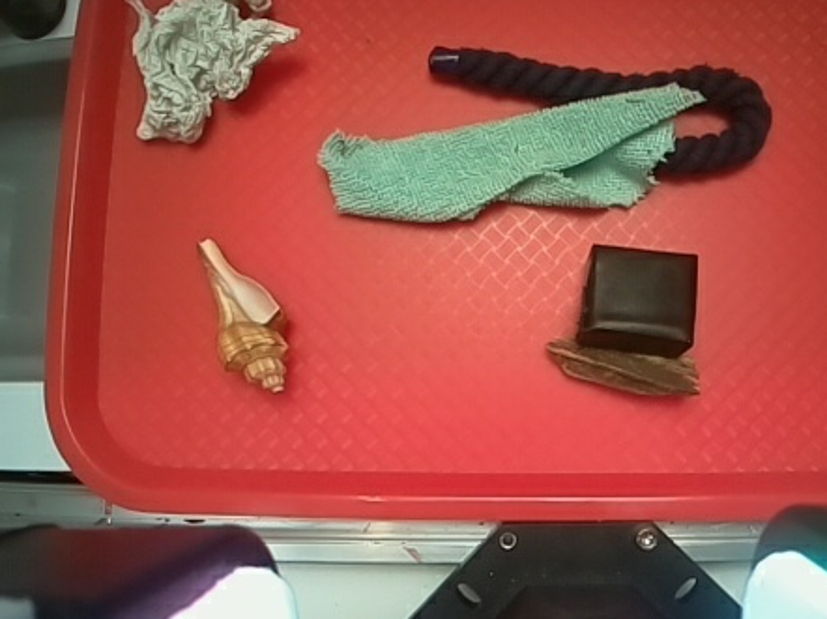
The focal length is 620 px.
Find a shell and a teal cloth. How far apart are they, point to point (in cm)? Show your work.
Shell: pixel (244, 322), depth: about 29.6 cm
Teal cloth: pixel (507, 167), depth: about 30.9 cm
Offset across the image: about 14.9 cm
Depth offset = 30.9 - 29.6 = 1.3 cm
Straight-line distance = sqrt(offset across the image^2 + depth offset^2) = sqrt(14.9^2 + 1.3^2) = 15.0 cm
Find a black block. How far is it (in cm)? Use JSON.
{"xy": [640, 300], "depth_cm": 27.8}
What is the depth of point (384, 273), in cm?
31.5
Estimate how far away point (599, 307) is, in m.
0.278
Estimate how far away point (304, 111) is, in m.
0.322
